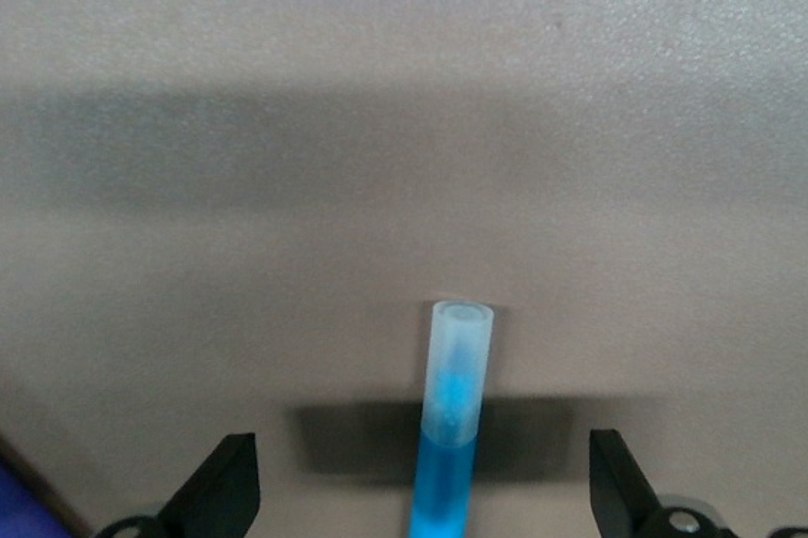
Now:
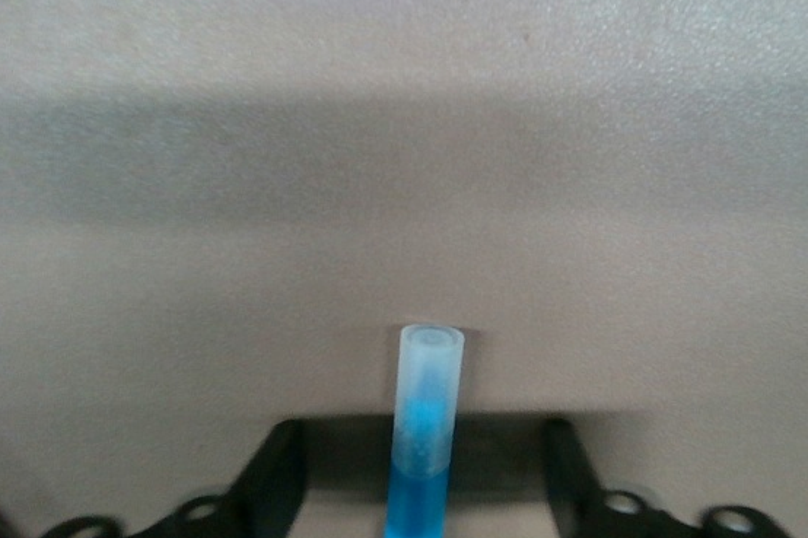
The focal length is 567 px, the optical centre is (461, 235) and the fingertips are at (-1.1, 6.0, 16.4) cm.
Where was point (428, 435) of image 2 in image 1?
[458, 406]
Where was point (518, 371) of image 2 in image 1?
[543, 347]
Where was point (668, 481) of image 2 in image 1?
[685, 456]
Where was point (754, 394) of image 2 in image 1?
[769, 371]
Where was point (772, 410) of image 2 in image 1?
[786, 387]
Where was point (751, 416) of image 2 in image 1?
[766, 392]
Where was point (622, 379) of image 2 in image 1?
[642, 356]
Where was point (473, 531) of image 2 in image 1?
[494, 512]
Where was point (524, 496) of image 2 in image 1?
[545, 476]
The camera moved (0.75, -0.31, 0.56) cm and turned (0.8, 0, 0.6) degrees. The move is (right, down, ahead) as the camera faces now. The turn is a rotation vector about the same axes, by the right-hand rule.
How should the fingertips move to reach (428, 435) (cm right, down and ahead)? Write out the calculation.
Match in image 1: (458, 406)
Lens distortion: small
Without the rotation = (458, 406) rotated by (-0.8, 0, -0.6) degrees = (460, 415)
Parallax in x = 460 - 428 = 32 px
Pixels from centre = 460 - 461 = -1 px
Depth = (focal length * move right - pixels from centre * move ahead) / parallax = (567 * 0.75 - (-1) * 0.56) / 32 = (425.25 - (-0.56)) / 32 = 425.81 / 32 = 13.3 cm
Right of the camera = (x - centre x) * depth / focal length = (428 - 461) * 13.3 / 567 = -0.8 cm
Down from the camera = (y - centre y) * depth / focal length = (435 - 235) * 13.3 / 567 = 4.7 cm
Offset = (right, down, depth) - fingertips = (-0.8, 4.7, 13.3) - (-1.1, 6.0, 16.4) = (0.3, -1.3, -3.1) cm
Between the fingers? maybe
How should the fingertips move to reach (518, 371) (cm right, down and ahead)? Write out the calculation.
Match in image 1: (543, 347)
Lens distortion: small
Without the rotation = (543, 347) rotated by (-0.8, 0, -0.6) degrees = (544, 354)
Parallax in x = 544 - 518 = 26 px
Pixels from centre = 544 - 461 = 83 px
Depth = (focal length * move right - pixels from centre * move ahead) / parallax = (567 * 0.75 - 83 * 0.56) / 26 = (425.25 - 46.48) / 26 = 378.77 / 26 = 14.6 cm
Right of the camera = (x - centre x) * depth / focal length = (518 - 461) * 14.6 / 567 = 1.5 cm
Down from the camera = (y - centre y) * depth / focal length = (371 - 235) * 14.6 / 567 = 3.5 cm
Offset = (right, down, depth) - fingertips = (1.5, 3.5, 14.6) - (-1.1, 6.0, 16.4) = (2.6, -2.5, -1.8) cm
Between the fingers? no
